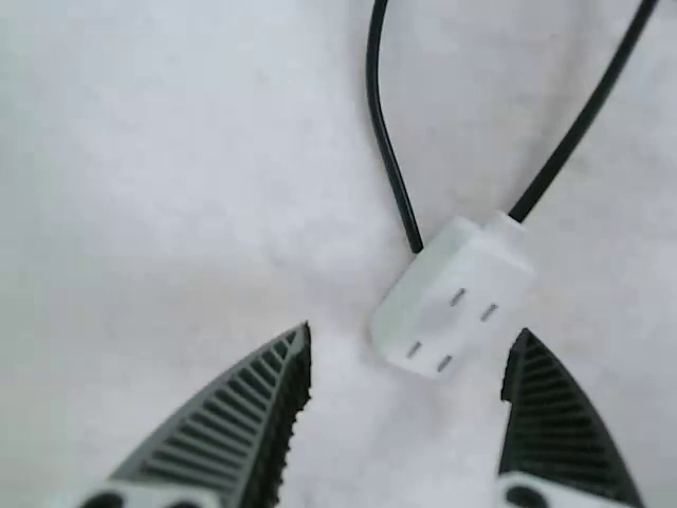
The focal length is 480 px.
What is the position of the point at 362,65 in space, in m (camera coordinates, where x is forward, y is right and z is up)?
(0.131, 0.006, 0.051)

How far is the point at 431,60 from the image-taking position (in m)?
0.130

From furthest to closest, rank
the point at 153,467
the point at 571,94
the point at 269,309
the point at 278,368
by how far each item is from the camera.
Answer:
the point at 269,309 > the point at 571,94 > the point at 278,368 > the point at 153,467

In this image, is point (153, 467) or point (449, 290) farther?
point (449, 290)

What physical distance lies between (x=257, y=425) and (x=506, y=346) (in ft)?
0.328

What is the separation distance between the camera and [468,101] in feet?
0.438

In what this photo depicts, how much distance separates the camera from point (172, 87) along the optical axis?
135mm

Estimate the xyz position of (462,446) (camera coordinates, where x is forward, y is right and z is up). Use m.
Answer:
(0.177, 0.046, -0.071)

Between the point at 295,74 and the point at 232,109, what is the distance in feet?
0.068

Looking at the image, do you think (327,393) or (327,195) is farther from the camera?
(327,393)

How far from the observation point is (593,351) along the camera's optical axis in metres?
0.161

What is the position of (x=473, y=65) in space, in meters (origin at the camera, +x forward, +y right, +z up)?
(0.130, 0.036, 0.051)

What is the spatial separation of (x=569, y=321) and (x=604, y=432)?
0.244ft

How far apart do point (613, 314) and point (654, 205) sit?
3.7 centimetres

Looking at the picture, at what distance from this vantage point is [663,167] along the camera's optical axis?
0.454 ft

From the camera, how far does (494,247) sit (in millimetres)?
142

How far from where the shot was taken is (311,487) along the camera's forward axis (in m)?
0.187

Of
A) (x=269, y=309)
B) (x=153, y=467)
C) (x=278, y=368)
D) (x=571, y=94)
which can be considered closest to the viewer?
(x=153, y=467)

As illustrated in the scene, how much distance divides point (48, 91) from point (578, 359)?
0.608ft

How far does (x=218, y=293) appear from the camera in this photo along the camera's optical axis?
15.9 cm

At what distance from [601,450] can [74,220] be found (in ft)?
0.500

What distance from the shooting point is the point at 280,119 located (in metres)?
0.137

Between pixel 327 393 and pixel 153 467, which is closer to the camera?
pixel 153 467
